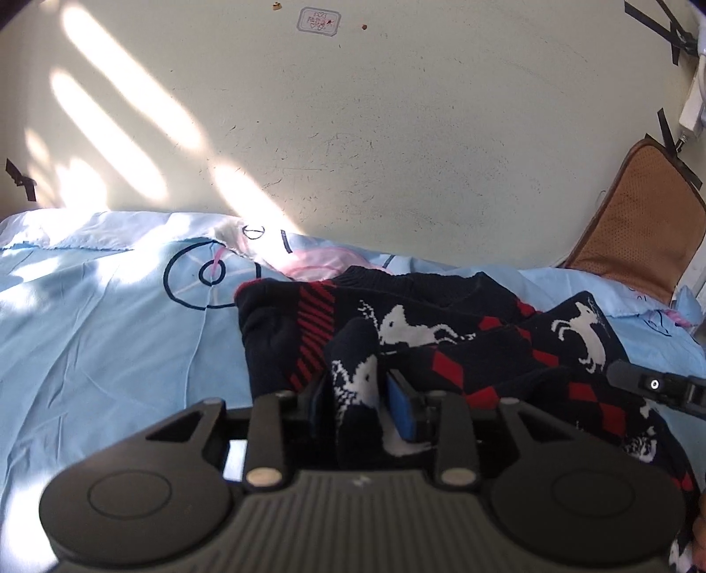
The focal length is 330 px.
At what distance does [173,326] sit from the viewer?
0.187 metres

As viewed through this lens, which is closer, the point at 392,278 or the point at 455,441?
the point at 455,441

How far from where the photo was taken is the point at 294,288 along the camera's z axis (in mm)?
203

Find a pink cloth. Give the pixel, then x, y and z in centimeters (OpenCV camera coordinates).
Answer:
(318, 265), at (-3.8, -3.5, 28.6)

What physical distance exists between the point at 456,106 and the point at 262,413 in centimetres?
29.8

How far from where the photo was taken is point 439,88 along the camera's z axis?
0.806 feet

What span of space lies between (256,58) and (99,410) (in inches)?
11.18

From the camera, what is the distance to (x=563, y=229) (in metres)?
0.349

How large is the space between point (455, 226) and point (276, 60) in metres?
0.246

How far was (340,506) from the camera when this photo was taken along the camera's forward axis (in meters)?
0.051

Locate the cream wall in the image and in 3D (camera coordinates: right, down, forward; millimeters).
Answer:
(353,132), at (-8, -156, 268)

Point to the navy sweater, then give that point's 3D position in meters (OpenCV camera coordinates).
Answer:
(424,321), at (0.042, 0.011, 0.216)

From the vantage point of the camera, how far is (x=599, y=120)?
0.851 feet

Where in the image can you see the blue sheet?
(111,334)

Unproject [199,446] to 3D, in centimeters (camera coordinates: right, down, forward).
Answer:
(-3.9, 3.4, 6.7)

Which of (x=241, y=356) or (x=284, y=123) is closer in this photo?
(x=241, y=356)

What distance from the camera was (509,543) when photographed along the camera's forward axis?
40mm

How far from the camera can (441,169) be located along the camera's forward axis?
29.7 centimetres

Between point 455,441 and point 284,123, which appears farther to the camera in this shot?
point 284,123

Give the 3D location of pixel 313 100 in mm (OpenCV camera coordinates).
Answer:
(-42, -178, 246)

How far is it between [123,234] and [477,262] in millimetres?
382
